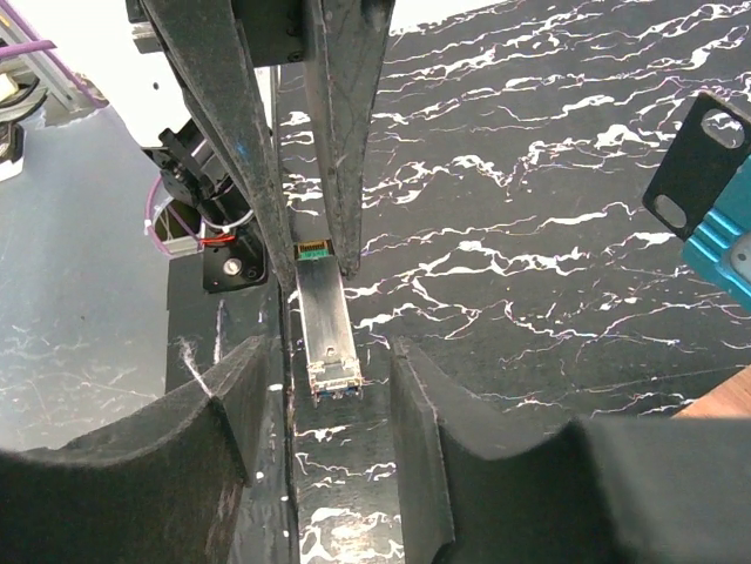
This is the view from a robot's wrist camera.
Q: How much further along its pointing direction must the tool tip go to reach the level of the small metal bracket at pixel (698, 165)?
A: Close to 2.9 centimeters.
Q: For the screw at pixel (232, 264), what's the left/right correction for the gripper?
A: 11.5 centimeters left, more or less.
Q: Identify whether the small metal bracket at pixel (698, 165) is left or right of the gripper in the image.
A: Pretty sure it's right.
